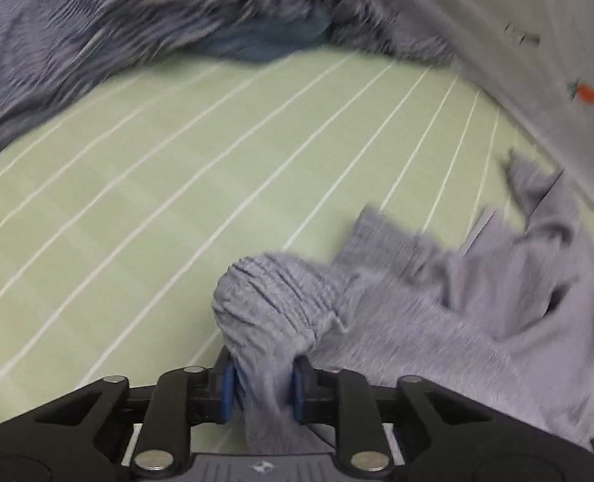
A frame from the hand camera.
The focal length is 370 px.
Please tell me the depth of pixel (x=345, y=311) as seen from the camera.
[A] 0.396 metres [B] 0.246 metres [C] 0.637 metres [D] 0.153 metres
[D]
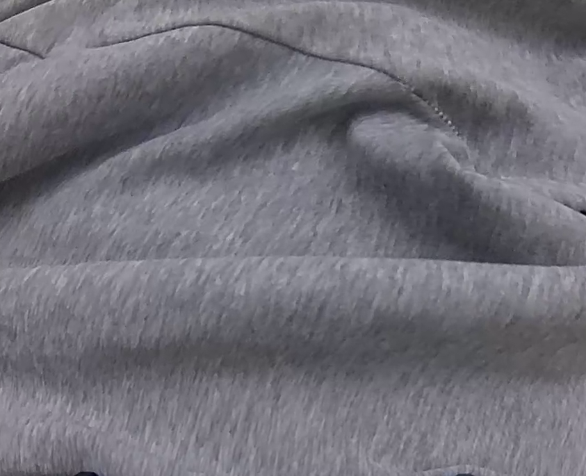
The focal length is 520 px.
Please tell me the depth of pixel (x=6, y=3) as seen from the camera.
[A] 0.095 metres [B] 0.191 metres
[B]
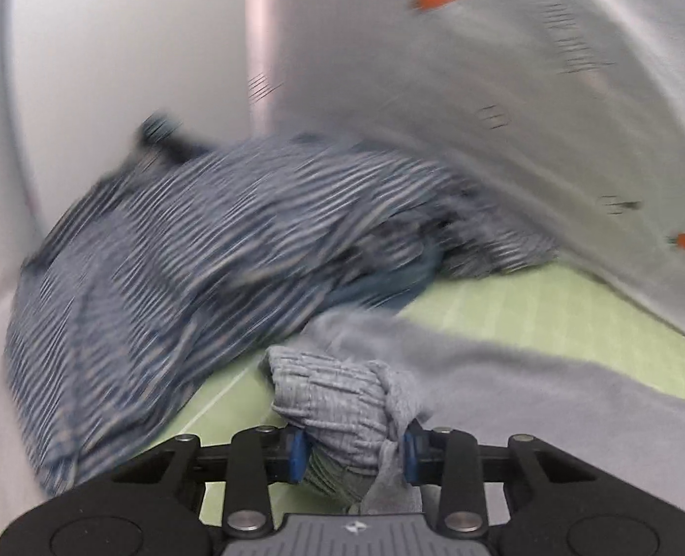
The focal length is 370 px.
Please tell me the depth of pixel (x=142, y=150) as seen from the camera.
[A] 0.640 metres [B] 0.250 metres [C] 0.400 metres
[C]
